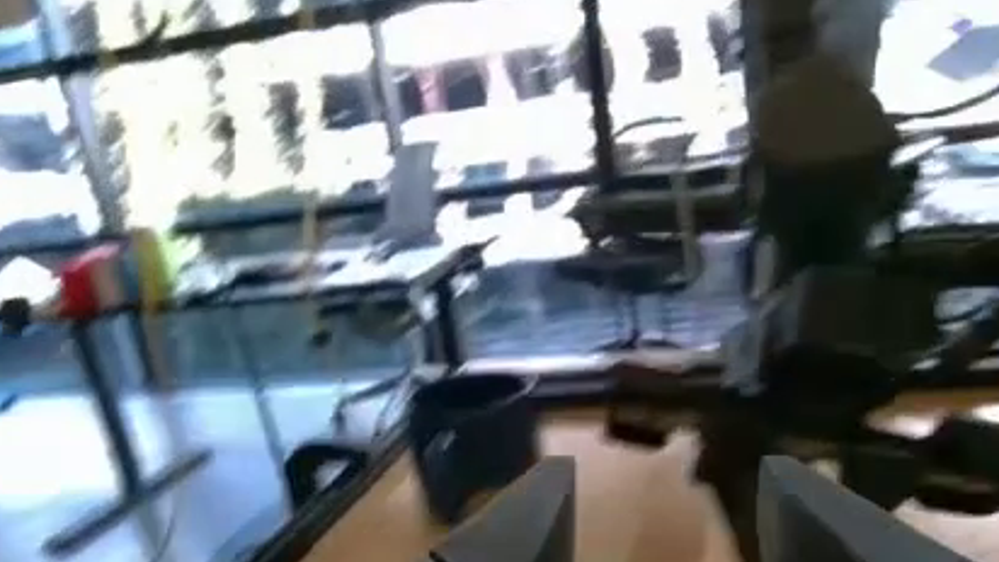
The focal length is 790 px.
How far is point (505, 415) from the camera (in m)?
0.584
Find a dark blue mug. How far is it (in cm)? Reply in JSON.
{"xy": [471, 408], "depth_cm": 57.9}
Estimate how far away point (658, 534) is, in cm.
54.2
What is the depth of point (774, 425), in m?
0.327
